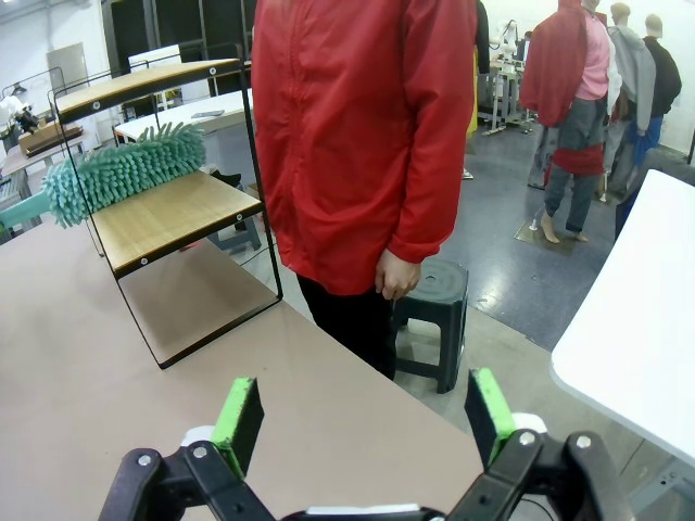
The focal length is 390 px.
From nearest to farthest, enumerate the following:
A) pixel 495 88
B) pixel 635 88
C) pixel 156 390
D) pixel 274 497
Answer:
pixel 274 497
pixel 156 390
pixel 635 88
pixel 495 88

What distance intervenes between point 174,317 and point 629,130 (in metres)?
3.36

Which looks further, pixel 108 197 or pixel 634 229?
pixel 634 229

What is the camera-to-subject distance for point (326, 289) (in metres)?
0.73

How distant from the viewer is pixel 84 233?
0.80 m

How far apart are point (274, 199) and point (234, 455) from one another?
656 mm

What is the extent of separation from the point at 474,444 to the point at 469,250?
1.93 meters

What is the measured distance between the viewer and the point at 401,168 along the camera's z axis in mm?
576

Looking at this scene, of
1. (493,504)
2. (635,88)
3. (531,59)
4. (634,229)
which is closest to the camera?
(493,504)

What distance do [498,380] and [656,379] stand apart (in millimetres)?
1083

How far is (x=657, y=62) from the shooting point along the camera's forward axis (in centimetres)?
202.4

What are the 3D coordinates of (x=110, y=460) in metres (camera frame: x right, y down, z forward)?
(-0.274, 0.217, 0.353)

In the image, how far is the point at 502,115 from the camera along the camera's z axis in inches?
178.83

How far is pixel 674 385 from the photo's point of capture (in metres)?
0.39

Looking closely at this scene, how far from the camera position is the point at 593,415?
1.22 metres

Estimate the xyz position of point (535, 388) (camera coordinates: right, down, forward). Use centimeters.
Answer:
(73.5, 45.8, 137.2)

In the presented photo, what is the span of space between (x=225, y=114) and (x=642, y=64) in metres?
2.85

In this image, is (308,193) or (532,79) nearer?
(308,193)

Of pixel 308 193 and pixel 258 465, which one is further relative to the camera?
pixel 308 193

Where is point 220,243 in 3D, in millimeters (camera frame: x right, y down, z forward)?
(-754, -164, 2221)

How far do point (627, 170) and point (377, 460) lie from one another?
338.0 cm

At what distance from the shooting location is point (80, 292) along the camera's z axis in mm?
612

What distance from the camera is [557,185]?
6.719 ft
